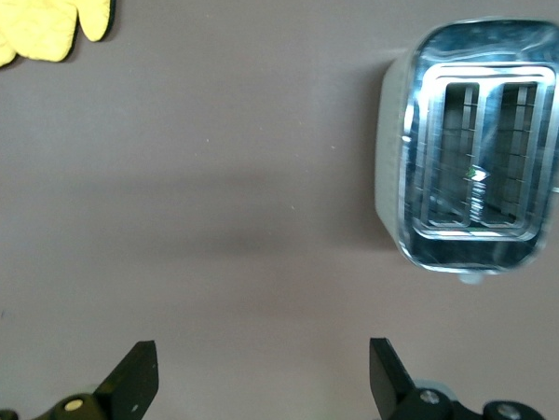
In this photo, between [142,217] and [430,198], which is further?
[142,217]

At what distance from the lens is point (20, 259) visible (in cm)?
62.7

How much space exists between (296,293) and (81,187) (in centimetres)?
38.6

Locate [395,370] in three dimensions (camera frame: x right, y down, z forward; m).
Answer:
(0.039, 0.054, 0.119)

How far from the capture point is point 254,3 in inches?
19.47

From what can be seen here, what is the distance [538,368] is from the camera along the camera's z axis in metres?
0.571

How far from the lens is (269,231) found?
0.567 metres

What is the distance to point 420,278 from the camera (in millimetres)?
559

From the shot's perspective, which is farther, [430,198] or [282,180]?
[282,180]

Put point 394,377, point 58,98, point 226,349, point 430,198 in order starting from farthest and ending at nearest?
1. point 226,349
2. point 58,98
3. point 430,198
4. point 394,377

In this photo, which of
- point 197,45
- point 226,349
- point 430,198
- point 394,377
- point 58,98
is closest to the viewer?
point 394,377

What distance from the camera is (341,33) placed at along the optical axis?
1.610 ft

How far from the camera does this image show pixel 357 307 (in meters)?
0.582

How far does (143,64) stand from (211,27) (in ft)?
0.374

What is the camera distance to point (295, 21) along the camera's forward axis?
1.621ft

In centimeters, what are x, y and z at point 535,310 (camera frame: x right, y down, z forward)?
(40.2, 15.8, 55.0)

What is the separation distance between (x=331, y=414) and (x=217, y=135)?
0.519 metres

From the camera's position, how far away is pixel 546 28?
1.031 ft

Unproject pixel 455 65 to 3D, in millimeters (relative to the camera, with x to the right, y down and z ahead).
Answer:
(162, -133, 328)

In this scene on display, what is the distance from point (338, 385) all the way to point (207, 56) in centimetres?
57.1

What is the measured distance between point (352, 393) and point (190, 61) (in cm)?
59.9

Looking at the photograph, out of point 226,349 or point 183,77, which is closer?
point 183,77

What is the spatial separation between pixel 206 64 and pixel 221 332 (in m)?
0.430
